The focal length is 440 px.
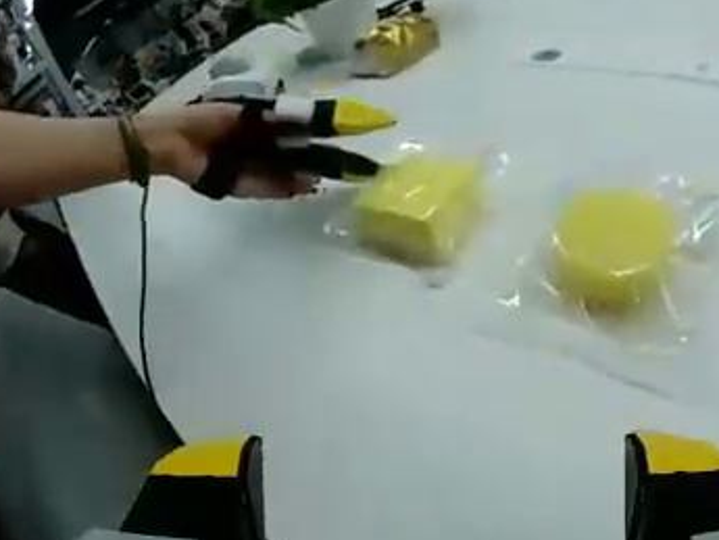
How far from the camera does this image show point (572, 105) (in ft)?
1.323

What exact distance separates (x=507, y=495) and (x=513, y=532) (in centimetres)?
2.1

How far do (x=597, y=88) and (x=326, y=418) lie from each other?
1.418ft

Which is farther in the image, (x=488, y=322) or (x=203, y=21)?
(x=203, y=21)

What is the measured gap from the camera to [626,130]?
1.121 feet

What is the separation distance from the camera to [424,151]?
0.451 m

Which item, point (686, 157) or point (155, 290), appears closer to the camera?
point (686, 157)

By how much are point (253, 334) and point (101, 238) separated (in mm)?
557

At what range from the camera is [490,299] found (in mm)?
288

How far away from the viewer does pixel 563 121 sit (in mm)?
388

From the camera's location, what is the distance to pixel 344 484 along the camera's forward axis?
242 mm

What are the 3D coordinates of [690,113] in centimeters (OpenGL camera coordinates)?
(31.5, 15.2, -31.8)

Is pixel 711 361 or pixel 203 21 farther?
pixel 203 21

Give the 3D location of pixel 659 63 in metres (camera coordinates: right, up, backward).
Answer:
(0.350, 0.251, -0.395)

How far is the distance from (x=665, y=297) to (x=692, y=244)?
5.1cm

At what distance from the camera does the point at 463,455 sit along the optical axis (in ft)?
0.735

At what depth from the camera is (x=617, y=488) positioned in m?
0.172

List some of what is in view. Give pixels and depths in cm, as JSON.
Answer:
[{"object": "round block", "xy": [615, 247], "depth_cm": 22.5}, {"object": "square block", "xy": [419, 207], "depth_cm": 31.9}]
